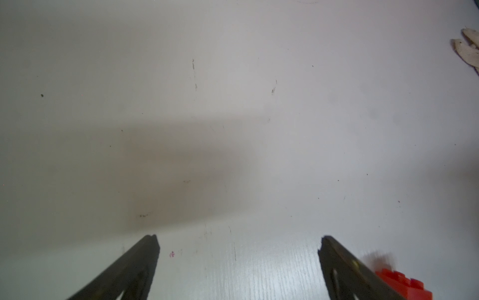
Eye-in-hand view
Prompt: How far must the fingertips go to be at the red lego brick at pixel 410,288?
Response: 19.3 centimetres

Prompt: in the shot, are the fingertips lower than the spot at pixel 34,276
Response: no

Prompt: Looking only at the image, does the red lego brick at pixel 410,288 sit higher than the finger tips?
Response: no

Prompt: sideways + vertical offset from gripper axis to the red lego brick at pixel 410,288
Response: right 16.5 centimetres, down 9.6 centimetres

